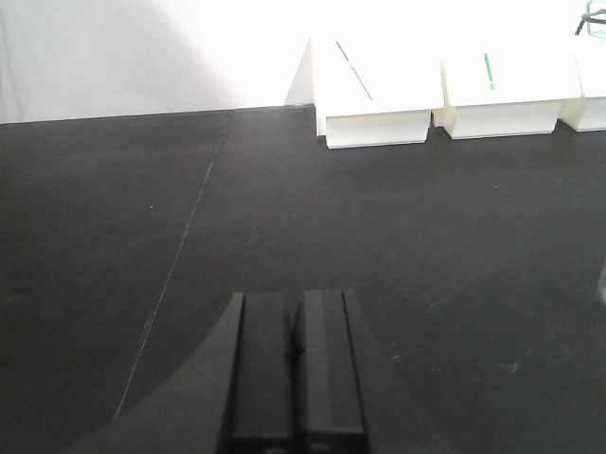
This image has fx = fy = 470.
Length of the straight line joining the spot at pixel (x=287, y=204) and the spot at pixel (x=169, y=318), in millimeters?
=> Approx. 184 mm.
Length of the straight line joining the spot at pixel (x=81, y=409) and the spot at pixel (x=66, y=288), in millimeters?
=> Approx. 133 mm.
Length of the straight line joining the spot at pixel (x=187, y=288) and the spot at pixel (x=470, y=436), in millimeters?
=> Approx. 230 mm.
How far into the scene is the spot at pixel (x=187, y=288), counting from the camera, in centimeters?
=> Approx. 38.5 cm.
